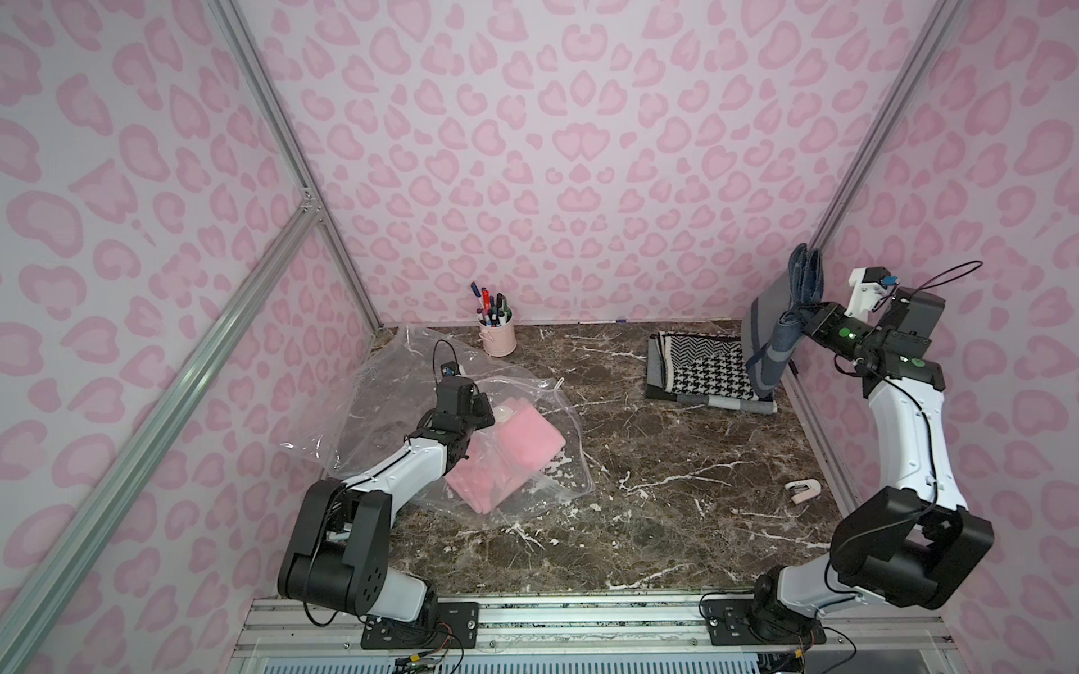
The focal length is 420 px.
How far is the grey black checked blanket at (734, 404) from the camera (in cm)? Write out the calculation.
True size ≈ 20.2 cm
Edge pixels: (691, 402), (777, 407)
Apparent size = sqrt((777 - 691)^2 + (407 - 402)^2) = 86 px
Distance from the camera = focal length * true size / apparent size = 420 * 20.2 / 86 = 98.7 cm
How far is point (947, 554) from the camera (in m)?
0.414
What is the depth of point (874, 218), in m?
0.906
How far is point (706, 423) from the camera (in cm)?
102.0
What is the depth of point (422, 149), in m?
0.901
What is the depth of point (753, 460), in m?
0.957
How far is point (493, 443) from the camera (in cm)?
89.3
